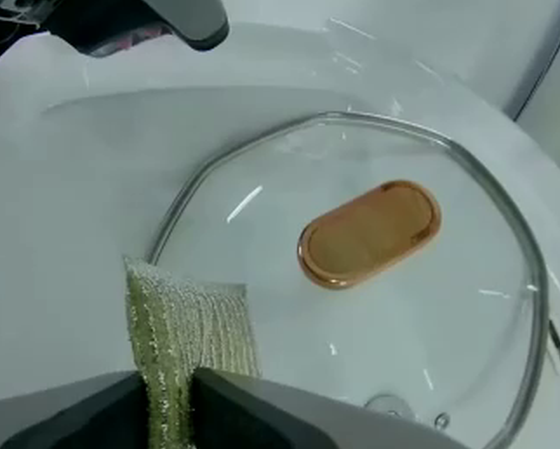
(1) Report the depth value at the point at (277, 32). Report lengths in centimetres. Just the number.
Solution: 39.0
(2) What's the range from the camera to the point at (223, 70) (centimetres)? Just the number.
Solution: 28.0
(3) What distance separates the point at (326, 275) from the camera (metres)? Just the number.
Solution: 0.125
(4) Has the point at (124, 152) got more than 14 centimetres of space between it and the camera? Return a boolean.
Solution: True
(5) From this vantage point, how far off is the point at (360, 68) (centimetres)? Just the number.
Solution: 37.6
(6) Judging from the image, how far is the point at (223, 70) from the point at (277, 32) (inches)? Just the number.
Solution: 7.2
